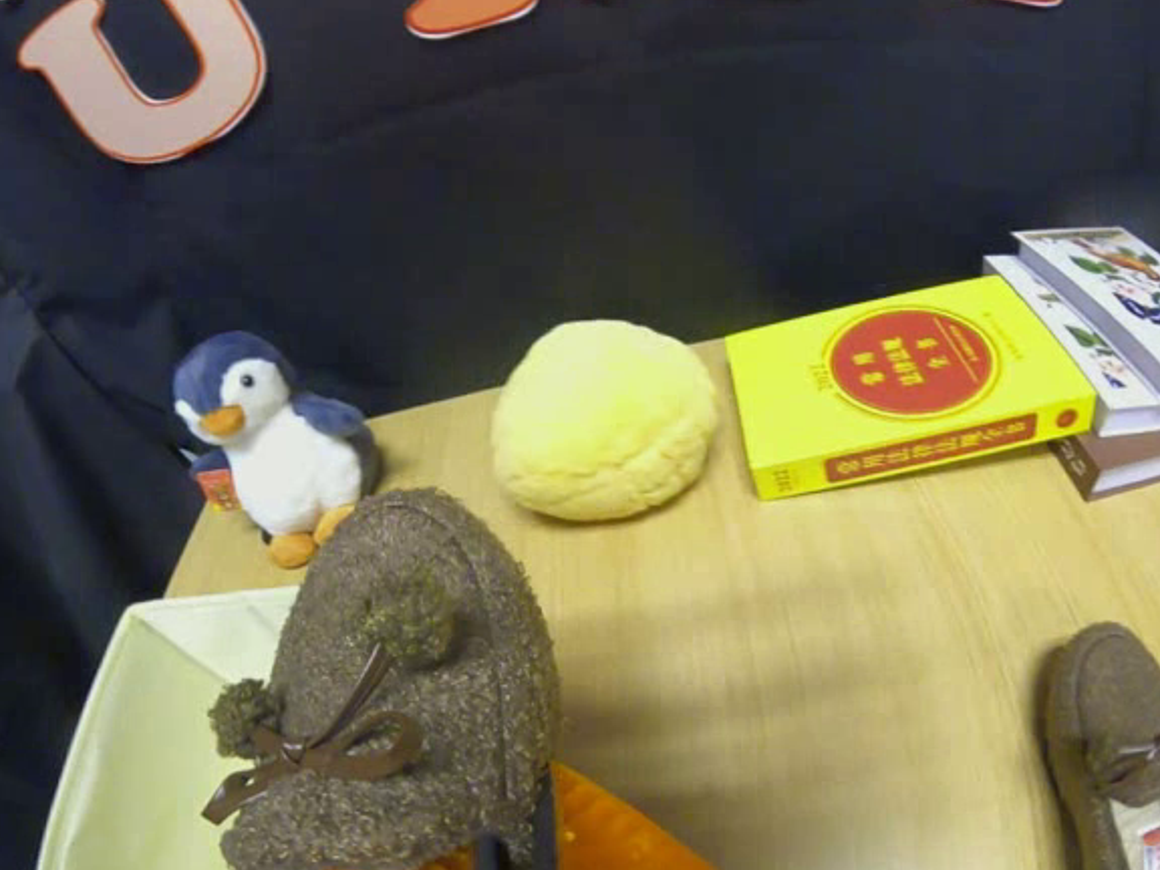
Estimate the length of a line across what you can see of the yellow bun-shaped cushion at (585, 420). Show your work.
Real size ≈ 15.7 cm
Edges: (492, 420), (713, 420)
Size in the image = 713 - 492 = 221 px
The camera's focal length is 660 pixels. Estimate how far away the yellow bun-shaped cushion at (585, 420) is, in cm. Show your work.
Depth = focal length * real size / size in the image = 660 * 15.7 / 221 = 46.9 cm
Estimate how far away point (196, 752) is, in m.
0.359
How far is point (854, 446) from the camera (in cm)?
41.2
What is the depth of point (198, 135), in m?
0.545
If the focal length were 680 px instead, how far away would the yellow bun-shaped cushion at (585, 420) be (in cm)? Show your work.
Depth = focal length * real size / size in the image = 680 * 15.7 / 221 = 48.3 cm
